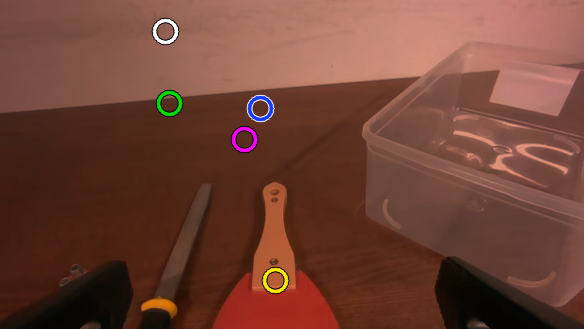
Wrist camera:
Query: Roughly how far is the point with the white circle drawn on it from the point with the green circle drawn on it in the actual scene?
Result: about 12.0 centimeters
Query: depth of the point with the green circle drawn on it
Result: about 57.1 centimeters
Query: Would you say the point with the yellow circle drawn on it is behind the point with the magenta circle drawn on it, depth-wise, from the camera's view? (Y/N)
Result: N
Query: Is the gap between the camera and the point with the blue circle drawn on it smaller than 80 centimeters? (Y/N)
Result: Y
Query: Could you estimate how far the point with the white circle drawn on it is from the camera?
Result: about 52.7 centimeters
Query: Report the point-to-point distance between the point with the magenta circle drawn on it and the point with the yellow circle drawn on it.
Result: about 24.9 centimeters
